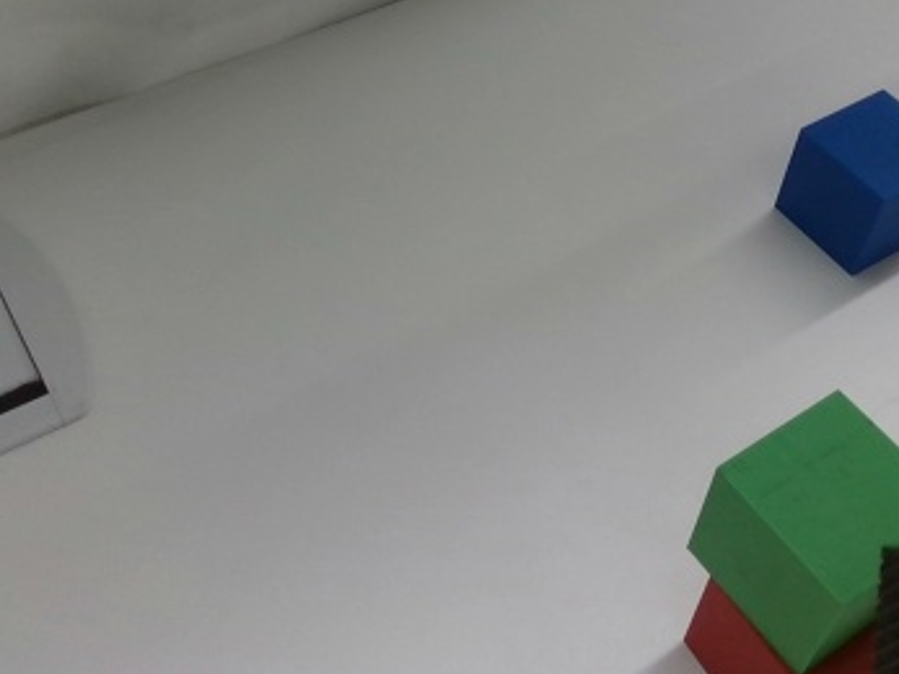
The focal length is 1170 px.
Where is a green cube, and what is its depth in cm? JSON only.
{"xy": [822, 493], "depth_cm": 29.0}
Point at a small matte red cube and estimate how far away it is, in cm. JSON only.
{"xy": [711, 628], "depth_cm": 33.4}
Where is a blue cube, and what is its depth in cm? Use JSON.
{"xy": [874, 169], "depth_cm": 44.9}
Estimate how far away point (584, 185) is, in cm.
51.1
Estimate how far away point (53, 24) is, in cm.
51.1
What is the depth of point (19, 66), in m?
0.516
